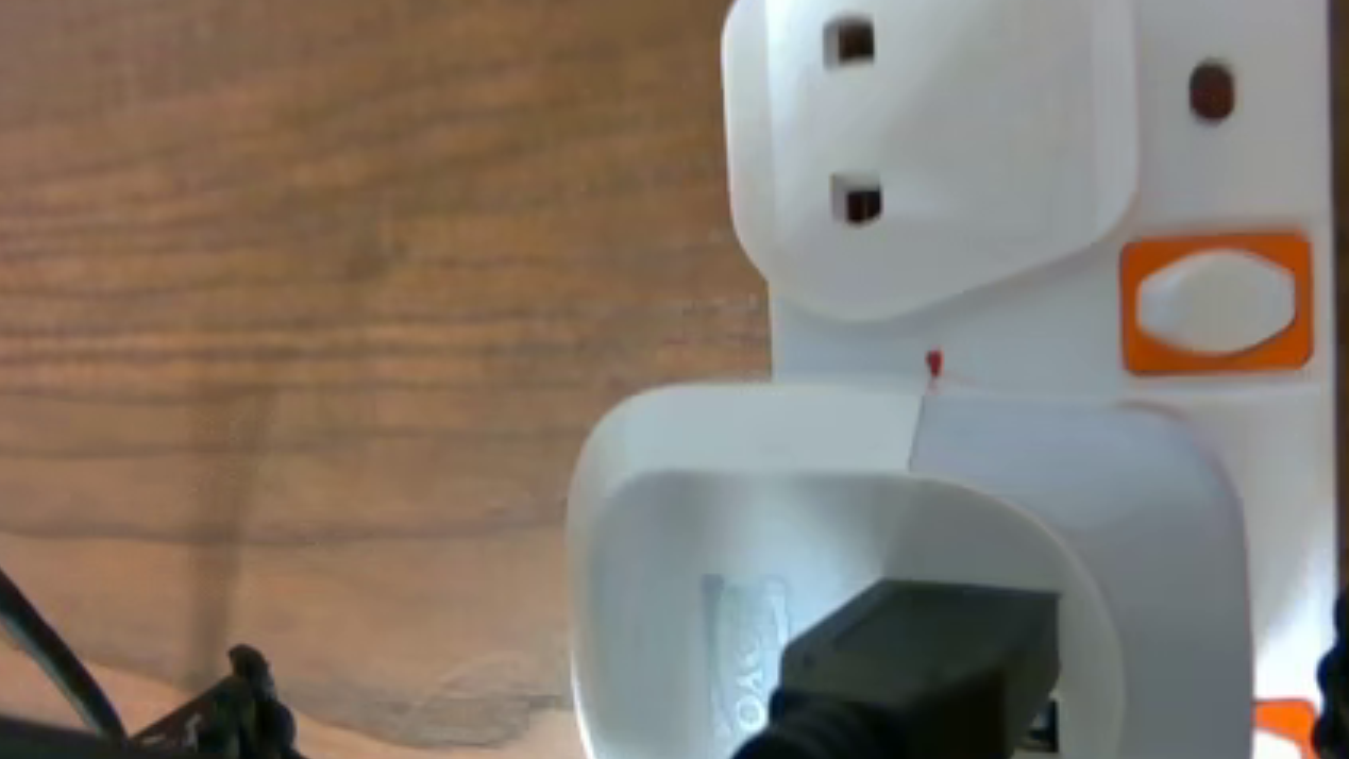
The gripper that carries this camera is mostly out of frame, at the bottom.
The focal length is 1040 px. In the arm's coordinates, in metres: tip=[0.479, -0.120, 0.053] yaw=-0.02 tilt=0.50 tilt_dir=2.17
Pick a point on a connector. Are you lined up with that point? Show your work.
Connector: at (916, 677)
Going straight down, the gripper lands at: (783, 719)
Error right in the image ≈ 0.018 m
Error up in the image ≈ 0.015 m
Image right, in the arm's axes = (cos(yaw), sin(yaw)) = (cos(-0.02), sin(-0.02)) = (1.000, -0.020)
Image up, in the arm's axes = (-sin(yaw), cos(yaw)) = (0.020, 1.000)
Move = error right * image right + error up * image up = 0.018 * (1.000, -0.020) + 0.015 * (0.020, 1.000) = (0.018, 0.015) m
New position = tip + move = (0.479, -0.120) + (0.018, 0.015) = (0.497, -0.105) m
Distance to move = sqrt(0.018^2 + 0.015^2) = 0.023 m
Lined up (within 0.02 m)? 0.023 >= 0.02, so no
